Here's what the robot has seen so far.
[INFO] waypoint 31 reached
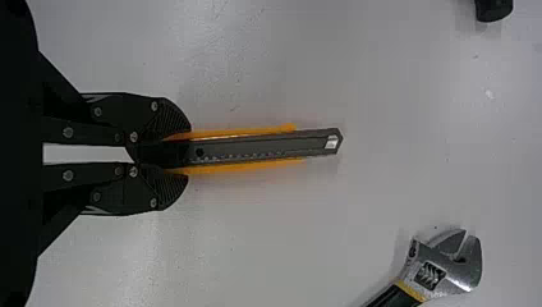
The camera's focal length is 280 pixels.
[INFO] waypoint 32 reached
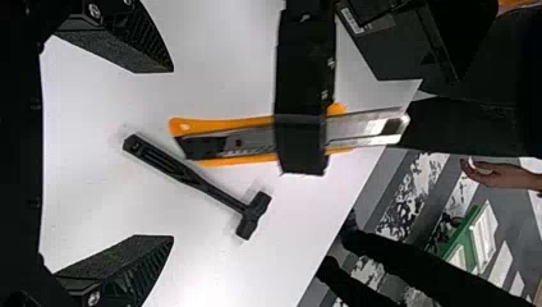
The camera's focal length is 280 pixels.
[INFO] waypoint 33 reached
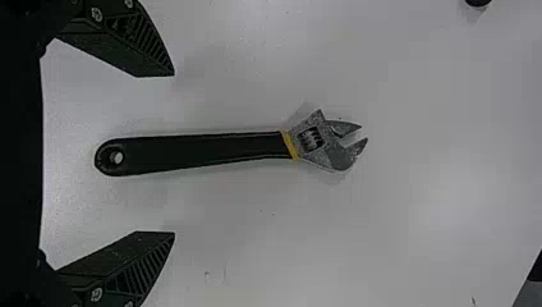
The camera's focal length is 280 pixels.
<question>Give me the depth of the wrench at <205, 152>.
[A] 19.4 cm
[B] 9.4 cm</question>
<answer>[A]</answer>
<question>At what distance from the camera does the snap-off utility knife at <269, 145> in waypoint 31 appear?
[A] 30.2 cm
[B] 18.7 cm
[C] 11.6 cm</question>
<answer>[B]</answer>
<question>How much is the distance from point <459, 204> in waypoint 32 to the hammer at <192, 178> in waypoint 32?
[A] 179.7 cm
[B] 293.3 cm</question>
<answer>[B]</answer>
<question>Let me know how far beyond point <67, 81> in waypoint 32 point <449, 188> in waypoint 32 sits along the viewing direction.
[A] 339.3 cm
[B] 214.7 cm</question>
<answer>[B]</answer>
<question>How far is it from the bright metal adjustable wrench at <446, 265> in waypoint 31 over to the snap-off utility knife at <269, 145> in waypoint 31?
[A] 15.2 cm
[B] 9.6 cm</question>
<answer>[A]</answer>
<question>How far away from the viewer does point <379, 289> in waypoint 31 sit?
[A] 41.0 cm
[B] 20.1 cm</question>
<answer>[B]</answer>
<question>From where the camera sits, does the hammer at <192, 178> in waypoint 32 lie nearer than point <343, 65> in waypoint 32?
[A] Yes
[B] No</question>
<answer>[A]</answer>
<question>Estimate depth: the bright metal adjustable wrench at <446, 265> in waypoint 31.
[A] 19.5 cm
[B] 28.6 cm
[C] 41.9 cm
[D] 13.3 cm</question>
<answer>[A]</answer>
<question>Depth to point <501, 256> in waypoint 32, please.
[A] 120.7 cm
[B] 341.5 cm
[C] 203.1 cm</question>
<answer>[B]</answer>
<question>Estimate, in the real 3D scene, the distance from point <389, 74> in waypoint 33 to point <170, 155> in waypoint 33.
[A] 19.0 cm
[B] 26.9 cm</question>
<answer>[A]</answer>
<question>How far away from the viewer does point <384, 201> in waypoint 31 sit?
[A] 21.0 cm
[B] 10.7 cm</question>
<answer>[A]</answer>
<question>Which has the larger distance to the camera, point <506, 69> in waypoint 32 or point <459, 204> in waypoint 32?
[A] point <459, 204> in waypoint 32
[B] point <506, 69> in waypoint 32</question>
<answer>[A]</answer>
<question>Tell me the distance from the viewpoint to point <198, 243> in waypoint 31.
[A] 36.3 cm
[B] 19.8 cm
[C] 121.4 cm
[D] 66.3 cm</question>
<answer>[B]</answer>
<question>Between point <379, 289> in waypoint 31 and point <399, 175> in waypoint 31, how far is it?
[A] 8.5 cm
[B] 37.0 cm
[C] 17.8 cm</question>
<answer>[A]</answer>
